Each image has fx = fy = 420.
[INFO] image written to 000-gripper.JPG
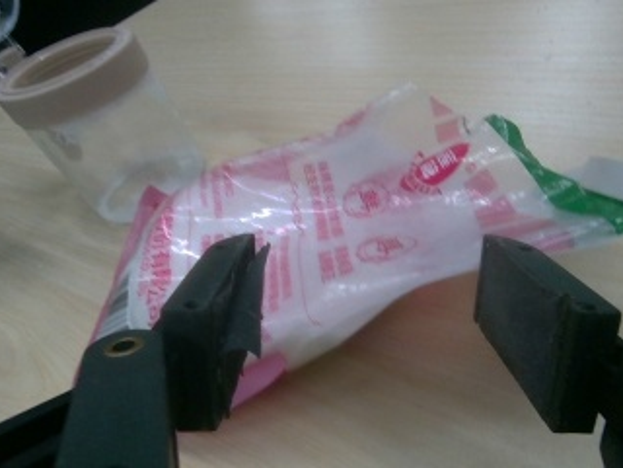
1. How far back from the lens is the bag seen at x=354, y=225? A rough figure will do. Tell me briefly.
About 16 centimeters.
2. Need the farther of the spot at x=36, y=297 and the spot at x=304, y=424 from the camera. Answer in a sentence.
The spot at x=36, y=297 is more distant.
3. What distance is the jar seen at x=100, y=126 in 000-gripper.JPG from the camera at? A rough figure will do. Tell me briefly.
About 23 centimeters.
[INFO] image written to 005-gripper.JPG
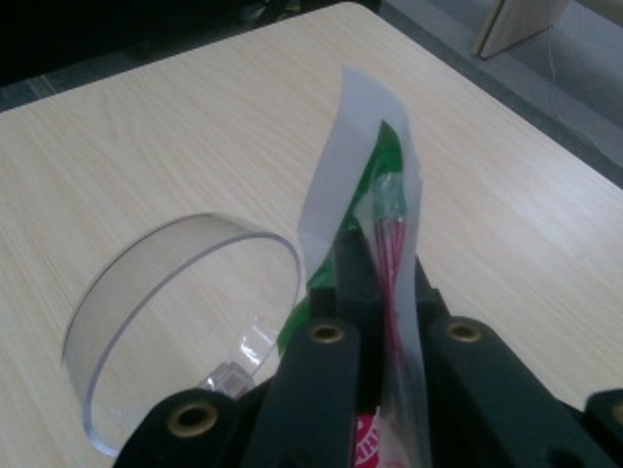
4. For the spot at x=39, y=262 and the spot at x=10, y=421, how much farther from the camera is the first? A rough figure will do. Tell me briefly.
by 6 centimeters
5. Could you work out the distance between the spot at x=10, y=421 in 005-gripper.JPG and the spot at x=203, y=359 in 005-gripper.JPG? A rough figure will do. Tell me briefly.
roughly 11 centimeters
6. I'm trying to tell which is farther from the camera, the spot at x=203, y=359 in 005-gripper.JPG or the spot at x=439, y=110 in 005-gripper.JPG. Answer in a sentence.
The spot at x=439, y=110 in 005-gripper.JPG is further away.
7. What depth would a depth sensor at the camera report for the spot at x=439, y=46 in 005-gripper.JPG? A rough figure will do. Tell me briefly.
Somewhere near 160 centimeters.
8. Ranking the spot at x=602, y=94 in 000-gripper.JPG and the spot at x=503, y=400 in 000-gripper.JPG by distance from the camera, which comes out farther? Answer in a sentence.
That's the spot at x=602, y=94 in 000-gripper.JPG.
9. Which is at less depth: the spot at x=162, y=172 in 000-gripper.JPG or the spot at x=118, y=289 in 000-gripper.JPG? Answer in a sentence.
That would be the spot at x=118, y=289 in 000-gripper.JPG.
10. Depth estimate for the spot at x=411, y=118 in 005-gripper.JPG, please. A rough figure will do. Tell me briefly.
Roughly 43 centimeters.
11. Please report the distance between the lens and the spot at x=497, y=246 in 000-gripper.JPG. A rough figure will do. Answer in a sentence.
The spot at x=497, y=246 in 000-gripper.JPG sits about 9 centimeters away.
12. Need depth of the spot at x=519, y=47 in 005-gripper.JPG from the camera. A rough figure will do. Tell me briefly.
Estimated at 165 centimeters.
